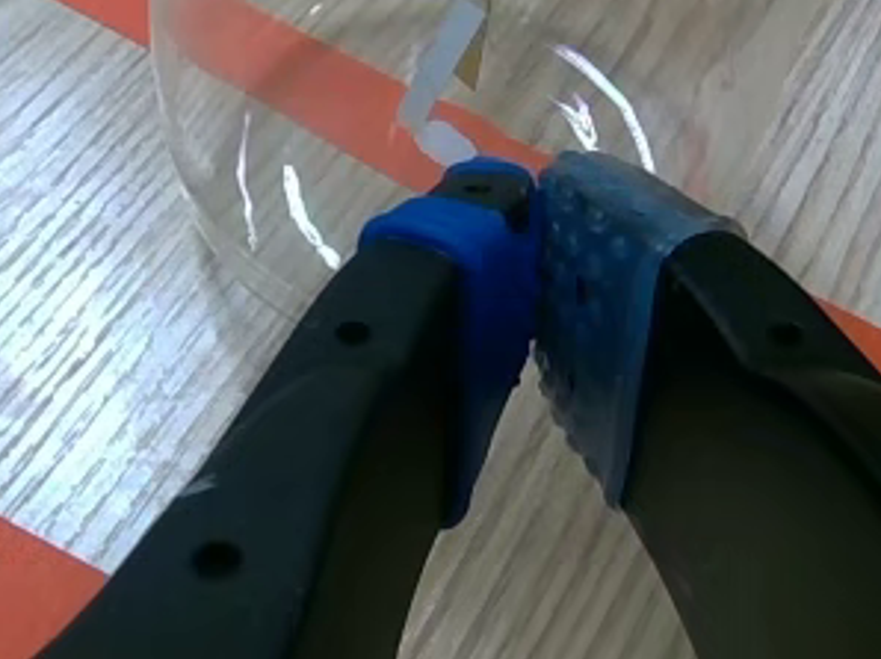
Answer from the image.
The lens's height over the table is 16.7 centimeters.
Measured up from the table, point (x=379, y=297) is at 8.3 centimeters.
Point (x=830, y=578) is 9.0 centimeters above the table.
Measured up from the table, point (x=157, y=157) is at 0.0 centimeters.
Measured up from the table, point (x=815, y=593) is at 8.8 centimeters.
